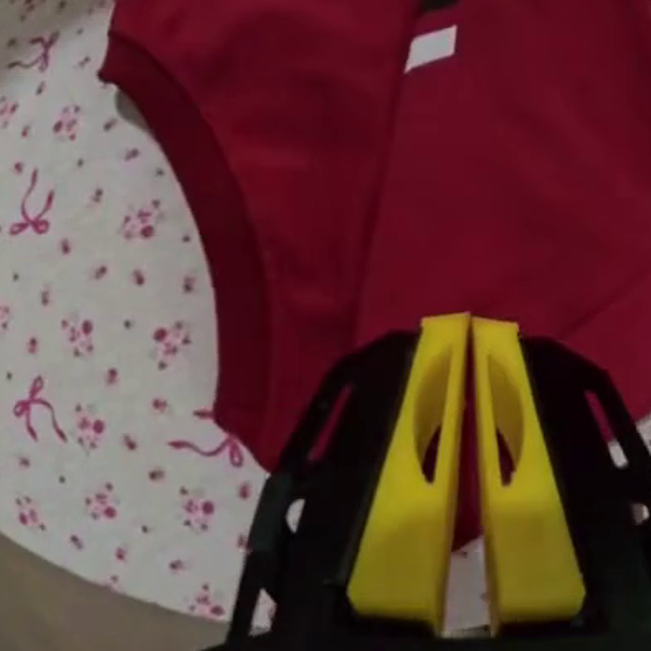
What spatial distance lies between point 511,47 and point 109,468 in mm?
266

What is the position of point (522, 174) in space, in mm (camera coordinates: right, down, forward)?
(80, -64, 176)

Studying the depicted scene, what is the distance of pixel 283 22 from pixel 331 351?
14.9 centimetres

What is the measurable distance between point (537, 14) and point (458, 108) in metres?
0.072

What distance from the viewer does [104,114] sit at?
20.6 centimetres

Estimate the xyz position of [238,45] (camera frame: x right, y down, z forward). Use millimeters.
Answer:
(-46, -124, 192)

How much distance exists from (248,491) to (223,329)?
0.226 ft

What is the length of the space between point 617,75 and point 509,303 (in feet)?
0.419

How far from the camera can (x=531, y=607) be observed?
0.055m

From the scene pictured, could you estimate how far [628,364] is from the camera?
167mm

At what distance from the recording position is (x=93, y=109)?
0.207 meters

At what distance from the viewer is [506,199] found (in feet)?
0.575

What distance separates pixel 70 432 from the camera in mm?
204

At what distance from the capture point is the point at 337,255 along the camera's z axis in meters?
0.186

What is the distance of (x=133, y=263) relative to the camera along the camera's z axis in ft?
0.663

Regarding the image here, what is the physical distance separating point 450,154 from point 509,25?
0.078 meters

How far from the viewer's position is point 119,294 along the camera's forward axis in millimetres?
202

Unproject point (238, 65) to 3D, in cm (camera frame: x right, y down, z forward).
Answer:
(-4.5, -11.3, 19.2)
